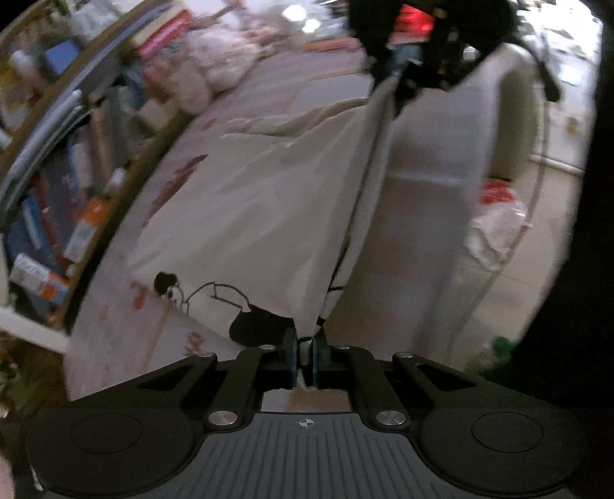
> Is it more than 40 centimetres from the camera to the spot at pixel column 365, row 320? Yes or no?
No.
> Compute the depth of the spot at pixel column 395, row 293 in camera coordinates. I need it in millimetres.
187 millimetres.
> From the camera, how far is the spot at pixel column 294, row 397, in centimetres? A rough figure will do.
19 centimetres.
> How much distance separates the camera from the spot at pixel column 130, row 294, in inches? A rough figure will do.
14 inches.
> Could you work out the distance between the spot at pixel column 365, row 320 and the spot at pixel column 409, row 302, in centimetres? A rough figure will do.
3 centimetres.
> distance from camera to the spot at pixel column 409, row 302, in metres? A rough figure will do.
0.18 metres.
